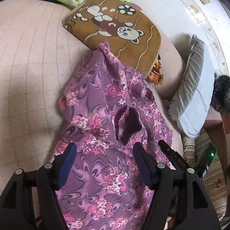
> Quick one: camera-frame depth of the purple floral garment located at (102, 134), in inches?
7.4 in
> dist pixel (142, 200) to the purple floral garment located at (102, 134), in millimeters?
227 mm
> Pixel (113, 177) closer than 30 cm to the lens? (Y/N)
Y
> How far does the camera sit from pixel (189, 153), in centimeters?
52.8 cm
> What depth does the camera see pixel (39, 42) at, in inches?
6.5 in
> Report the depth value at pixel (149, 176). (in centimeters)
6.9 cm
